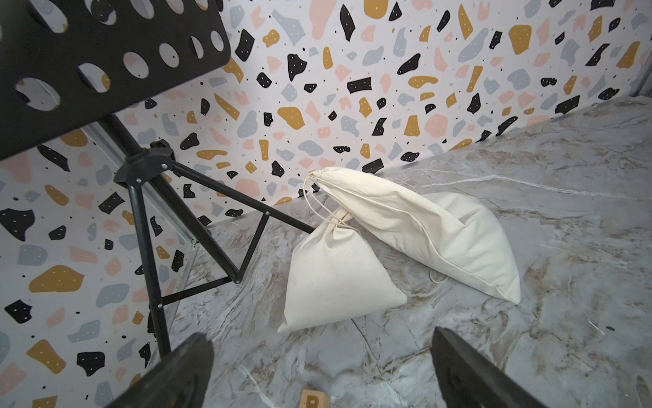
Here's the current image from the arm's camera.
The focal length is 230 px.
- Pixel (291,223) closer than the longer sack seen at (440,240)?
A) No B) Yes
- A) No
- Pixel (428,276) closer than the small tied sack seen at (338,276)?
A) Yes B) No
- B) No
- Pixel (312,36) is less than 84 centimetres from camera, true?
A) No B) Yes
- B) Yes
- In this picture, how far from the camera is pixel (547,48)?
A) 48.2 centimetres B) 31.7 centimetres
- A) 48.2 centimetres
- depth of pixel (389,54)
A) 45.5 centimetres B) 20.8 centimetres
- A) 45.5 centimetres
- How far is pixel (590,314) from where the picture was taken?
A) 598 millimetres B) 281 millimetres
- B) 281 millimetres
